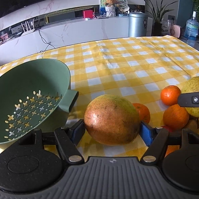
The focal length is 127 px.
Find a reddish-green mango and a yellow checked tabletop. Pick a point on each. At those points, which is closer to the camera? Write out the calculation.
Reddish-green mango: pixel (111, 119), depth ≈ 12.1 cm
Yellow checked tabletop: pixel (129, 60), depth ≈ 38.0 cm
Depths: 12.1 < 38.0
Closer: reddish-green mango
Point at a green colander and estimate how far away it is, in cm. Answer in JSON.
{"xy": [22, 100], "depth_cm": 24.3}
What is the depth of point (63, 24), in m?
1.351
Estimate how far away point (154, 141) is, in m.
0.079
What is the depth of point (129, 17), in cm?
143.3
